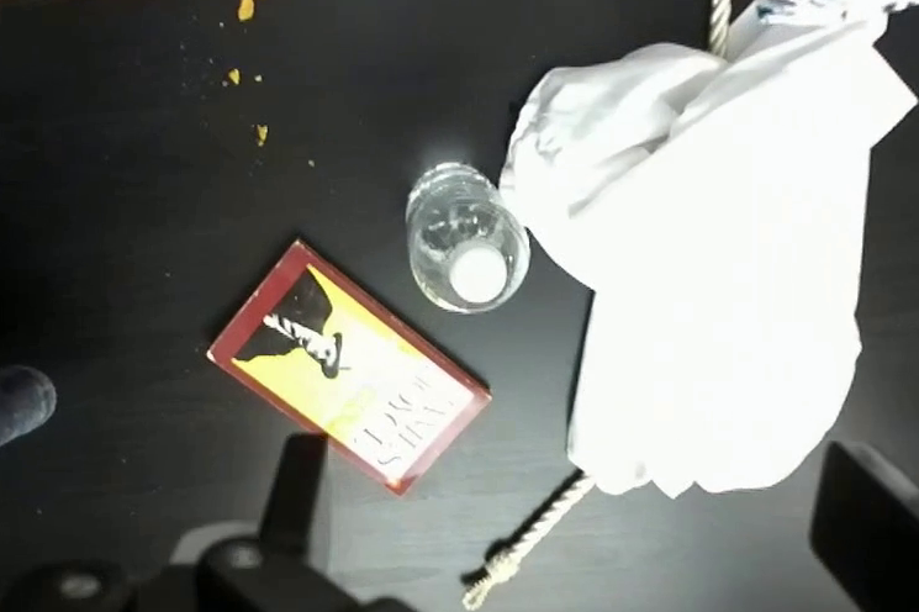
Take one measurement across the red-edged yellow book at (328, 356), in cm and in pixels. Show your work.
Physical span ≈ 18.4 cm
Edges: (250, 295), (446, 449)
Apparent span = sqrt((446 - 250)^2 + (449 - 295)^2) = 249 px
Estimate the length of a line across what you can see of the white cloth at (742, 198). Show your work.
Physical span ≈ 22.8 cm
Edges: (581, 67), (858, 293)
Apparent span = sqrt((858 - 581)^2 + (293 - 67)^2) = 357 px
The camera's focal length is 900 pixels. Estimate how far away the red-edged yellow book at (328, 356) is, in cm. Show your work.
Distance = focal length * physical span / apparent span = 900 * 18.4 / 249 = 66.5 cm
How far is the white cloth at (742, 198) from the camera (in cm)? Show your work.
Distance = focal length * physical span / apparent span = 900 * 22.8 / 357 = 57.5 cm
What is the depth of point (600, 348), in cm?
64.9
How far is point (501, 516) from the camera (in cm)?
71.3
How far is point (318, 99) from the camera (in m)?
0.601
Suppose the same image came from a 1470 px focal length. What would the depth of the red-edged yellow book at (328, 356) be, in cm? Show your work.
Distance = focal length * physical span / apparent span = 1470 * 18.4 / 249 = 108.6 cm
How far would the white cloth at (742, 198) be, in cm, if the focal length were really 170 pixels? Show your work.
Distance = focal length * physical span / apparent span = 170 * 22.8 / 357 = 10.9 cm
